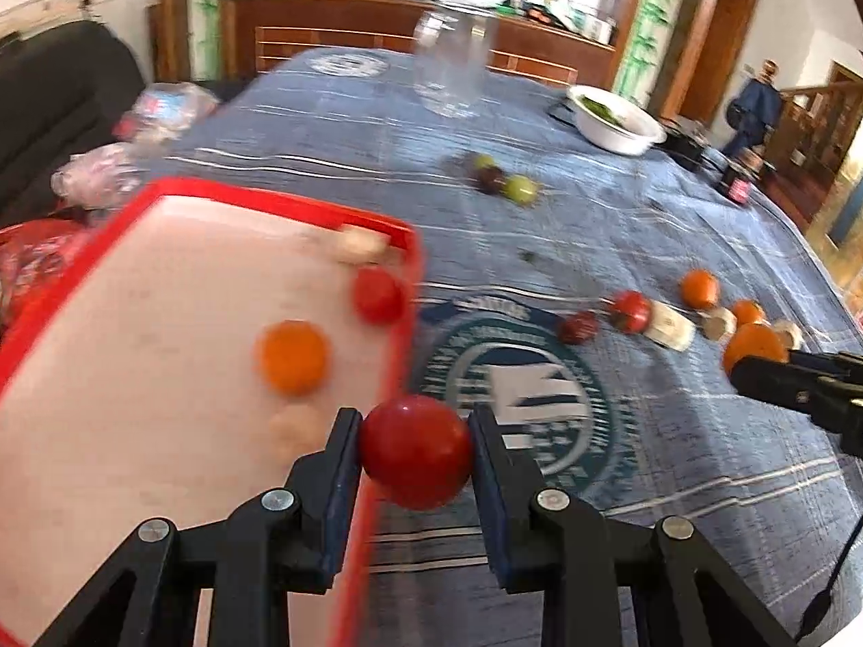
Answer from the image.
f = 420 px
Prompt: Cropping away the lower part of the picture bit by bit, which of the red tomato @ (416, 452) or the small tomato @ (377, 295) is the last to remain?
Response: The small tomato

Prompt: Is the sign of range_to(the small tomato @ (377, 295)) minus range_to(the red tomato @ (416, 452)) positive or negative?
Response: Positive

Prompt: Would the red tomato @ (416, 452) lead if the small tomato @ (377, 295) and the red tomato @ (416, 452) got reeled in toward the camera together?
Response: Yes

